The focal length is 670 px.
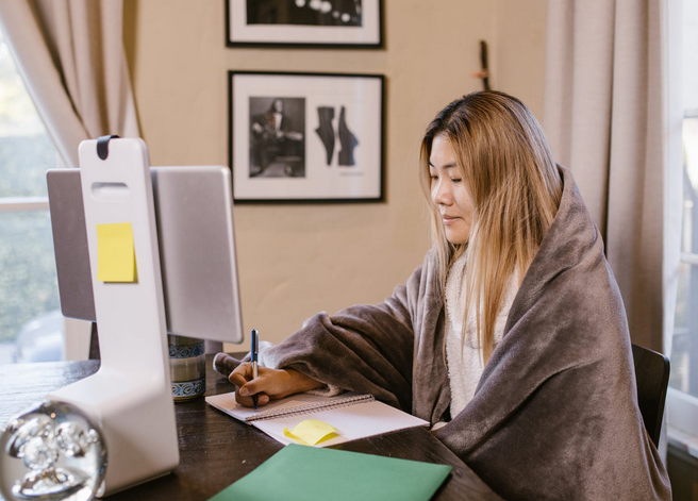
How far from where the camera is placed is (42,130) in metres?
2.67

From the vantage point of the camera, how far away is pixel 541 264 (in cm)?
132

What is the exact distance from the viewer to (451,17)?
2826 millimetres

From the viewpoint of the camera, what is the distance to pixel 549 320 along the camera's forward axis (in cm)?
128

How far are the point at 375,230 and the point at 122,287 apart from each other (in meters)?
1.82

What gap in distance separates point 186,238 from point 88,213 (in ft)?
0.65

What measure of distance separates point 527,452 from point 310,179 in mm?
1723

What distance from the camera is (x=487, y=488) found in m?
0.99

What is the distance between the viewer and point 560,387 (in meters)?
1.25

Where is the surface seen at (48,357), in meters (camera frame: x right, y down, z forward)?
(-1.25, 0.45, 2.77)

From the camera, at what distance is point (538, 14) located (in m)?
2.50

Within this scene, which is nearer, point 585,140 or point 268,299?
point 585,140

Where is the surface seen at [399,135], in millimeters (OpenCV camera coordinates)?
(214, -486, 2822)

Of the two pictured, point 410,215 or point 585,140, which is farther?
point 410,215

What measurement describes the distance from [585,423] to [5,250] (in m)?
2.34

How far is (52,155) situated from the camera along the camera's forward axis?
2.67 m

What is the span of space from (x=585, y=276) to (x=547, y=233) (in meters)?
0.11

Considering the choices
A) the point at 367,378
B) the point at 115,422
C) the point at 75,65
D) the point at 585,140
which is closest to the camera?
the point at 115,422

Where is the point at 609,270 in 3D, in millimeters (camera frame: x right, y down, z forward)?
(517, 40, 1327)

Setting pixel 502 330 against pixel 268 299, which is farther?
pixel 268 299

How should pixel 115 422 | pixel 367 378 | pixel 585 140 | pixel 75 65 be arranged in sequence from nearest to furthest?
pixel 115 422
pixel 367 378
pixel 585 140
pixel 75 65

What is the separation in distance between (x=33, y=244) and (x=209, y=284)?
76.9 inches

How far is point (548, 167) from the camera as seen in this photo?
4.86ft
